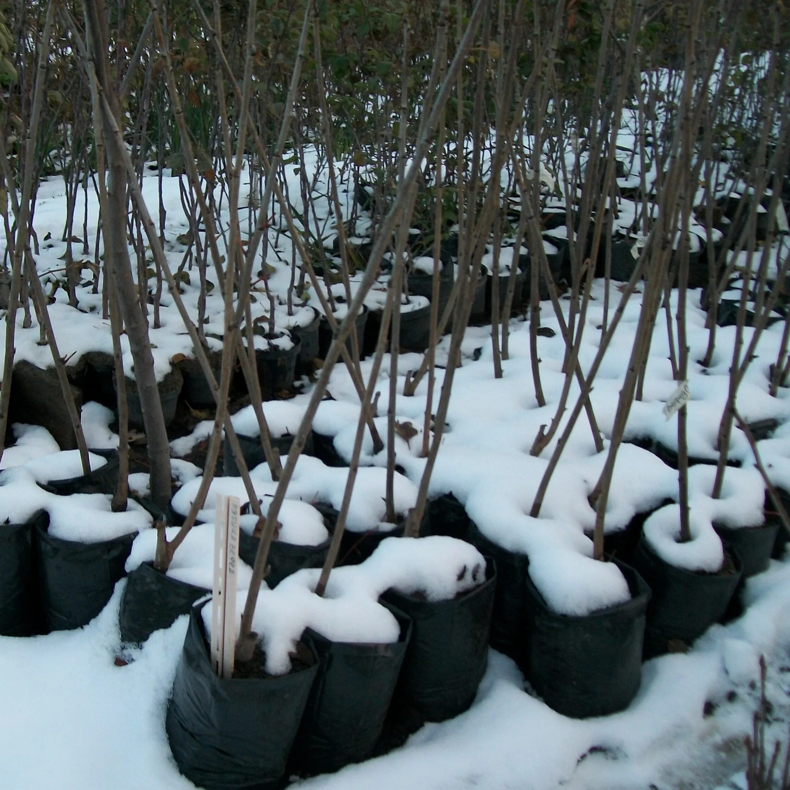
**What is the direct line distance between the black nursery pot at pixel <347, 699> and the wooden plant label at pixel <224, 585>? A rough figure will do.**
1 ft

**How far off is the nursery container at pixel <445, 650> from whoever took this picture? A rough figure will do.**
6 ft

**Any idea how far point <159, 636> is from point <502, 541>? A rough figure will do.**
2 ft

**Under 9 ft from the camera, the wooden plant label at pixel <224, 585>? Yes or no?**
Yes

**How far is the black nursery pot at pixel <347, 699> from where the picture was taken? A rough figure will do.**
6 ft

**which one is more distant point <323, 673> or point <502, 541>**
Point <502, 541>

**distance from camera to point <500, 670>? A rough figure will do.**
7 ft

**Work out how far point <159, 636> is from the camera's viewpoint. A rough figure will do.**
6 ft

